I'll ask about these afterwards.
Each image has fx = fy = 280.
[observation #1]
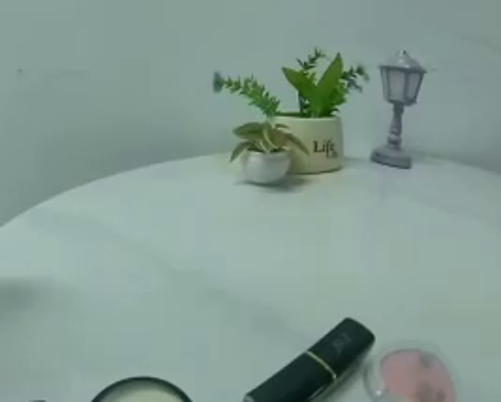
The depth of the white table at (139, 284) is 19.2cm.
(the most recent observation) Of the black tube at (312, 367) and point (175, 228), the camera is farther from point (175, 228).
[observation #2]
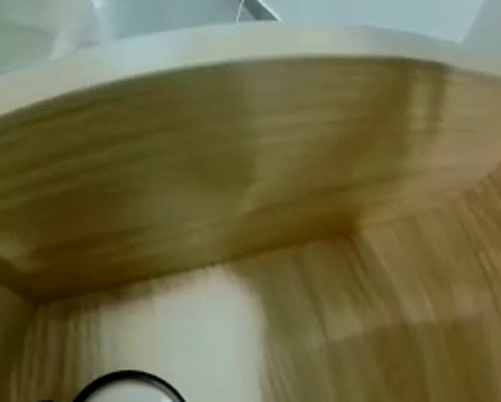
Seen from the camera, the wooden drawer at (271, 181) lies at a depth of 9.3cm.
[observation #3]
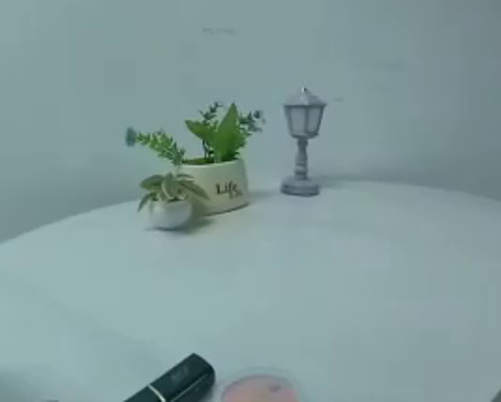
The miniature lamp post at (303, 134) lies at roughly 56.1cm from the camera.
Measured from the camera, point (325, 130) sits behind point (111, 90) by 16.2cm.
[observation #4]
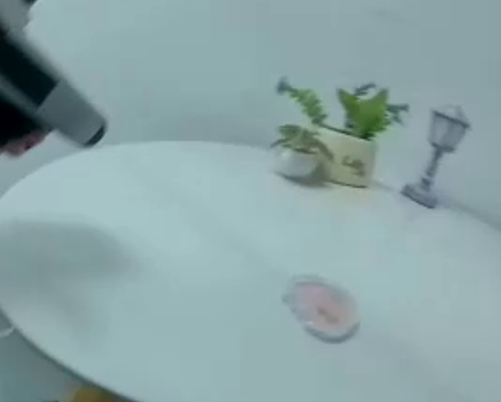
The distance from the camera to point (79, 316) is 14.1cm.
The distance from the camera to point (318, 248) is 29.4cm.
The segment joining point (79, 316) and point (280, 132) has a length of 41.0cm.
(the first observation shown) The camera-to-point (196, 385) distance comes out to 12.2cm.
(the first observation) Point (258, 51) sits 55.2cm from the camera.
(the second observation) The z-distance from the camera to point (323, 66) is 6.4cm.
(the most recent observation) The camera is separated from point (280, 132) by 48.0cm.
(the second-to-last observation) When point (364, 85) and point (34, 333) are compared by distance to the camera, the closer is point (34, 333).
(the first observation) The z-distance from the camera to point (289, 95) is 58.6cm.
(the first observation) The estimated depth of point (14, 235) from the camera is 24.8cm.
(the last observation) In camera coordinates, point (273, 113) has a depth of 67.3cm.
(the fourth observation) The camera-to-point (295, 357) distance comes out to 16.4cm.
